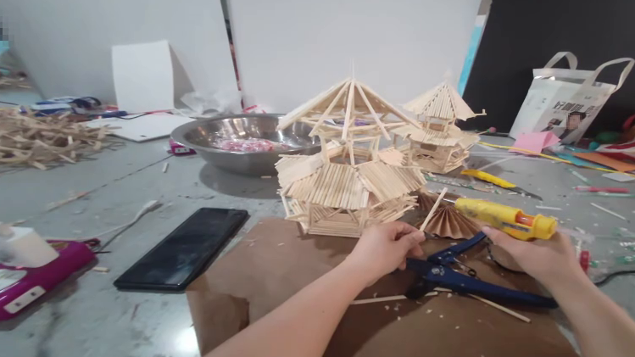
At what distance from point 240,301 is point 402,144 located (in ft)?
1.76

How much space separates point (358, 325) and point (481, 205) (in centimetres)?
21.0

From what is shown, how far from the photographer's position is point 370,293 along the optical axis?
1.030ft

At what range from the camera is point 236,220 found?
456 millimetres

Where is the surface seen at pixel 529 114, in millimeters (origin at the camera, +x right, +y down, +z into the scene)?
(710, -287, 765)

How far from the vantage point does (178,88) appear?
3.509 ft

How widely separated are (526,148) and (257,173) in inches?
30.29

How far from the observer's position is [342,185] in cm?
36.0

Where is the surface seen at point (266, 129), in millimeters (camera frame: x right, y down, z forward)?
(-113, -158, 680)

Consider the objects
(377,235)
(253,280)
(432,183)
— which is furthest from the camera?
(432,183)

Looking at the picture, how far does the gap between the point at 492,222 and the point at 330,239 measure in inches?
8.96

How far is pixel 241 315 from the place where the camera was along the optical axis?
0.30m

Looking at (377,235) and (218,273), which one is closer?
(377,235)

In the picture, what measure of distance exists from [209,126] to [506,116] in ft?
3.10

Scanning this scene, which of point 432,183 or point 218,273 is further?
point 432,183

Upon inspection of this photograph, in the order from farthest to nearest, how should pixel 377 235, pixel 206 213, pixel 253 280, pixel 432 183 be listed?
pixel 432 183 → pixel 206 213 → pixel 253 280 → pixel 377 235

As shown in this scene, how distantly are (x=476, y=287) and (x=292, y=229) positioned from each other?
0.889 ft

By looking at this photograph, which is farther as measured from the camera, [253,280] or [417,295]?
[253,280]

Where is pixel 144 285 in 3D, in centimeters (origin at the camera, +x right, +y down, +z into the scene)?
(-18.4, 15.7, 35.7)

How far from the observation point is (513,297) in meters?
0.27

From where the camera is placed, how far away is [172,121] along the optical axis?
0.95 metres

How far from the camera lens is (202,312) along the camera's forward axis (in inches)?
11.47

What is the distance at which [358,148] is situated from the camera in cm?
44.0
